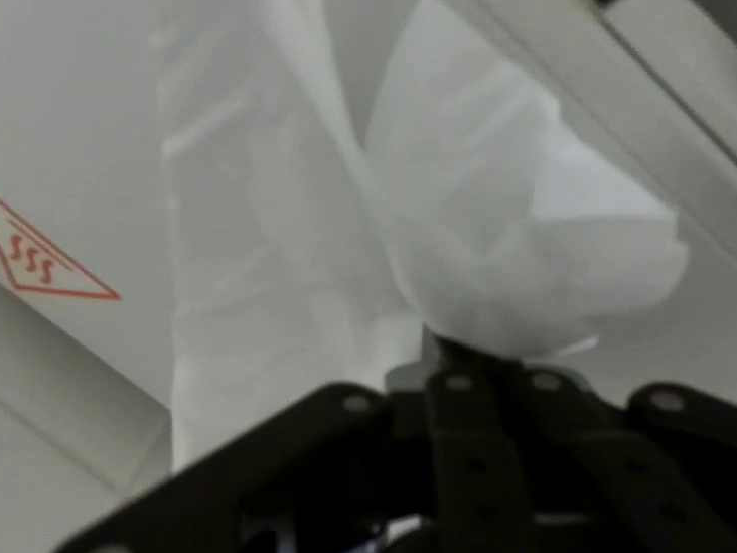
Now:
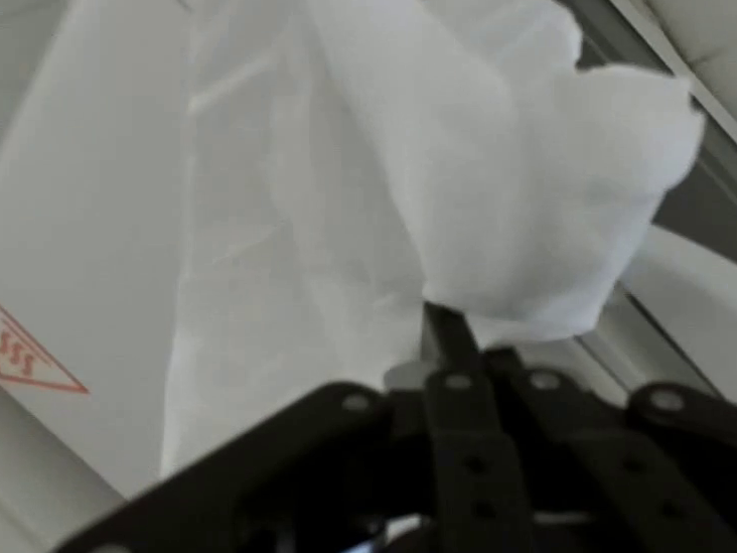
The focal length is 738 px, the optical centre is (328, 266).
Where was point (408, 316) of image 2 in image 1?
moved
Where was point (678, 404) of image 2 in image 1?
on the gripper
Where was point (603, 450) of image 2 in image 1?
on the gripper
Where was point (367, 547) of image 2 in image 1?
moved
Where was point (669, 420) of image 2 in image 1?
on the gripper
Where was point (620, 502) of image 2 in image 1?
on the gripper
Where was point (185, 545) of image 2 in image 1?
on the gripper
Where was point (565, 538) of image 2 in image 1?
on the gripper
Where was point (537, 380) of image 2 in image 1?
on the gripper
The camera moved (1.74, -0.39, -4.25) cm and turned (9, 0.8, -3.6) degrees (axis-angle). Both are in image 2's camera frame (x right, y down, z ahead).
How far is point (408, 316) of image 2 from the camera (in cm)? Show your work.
Same point in image 1: it moved, so can't triangulate
Estimated depth ≈ 16.5 cm
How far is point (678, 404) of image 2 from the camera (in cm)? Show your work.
Same point in image 1: it moves with the camera, so can't triangulate
Estimated depth ≈ 11.8 cm
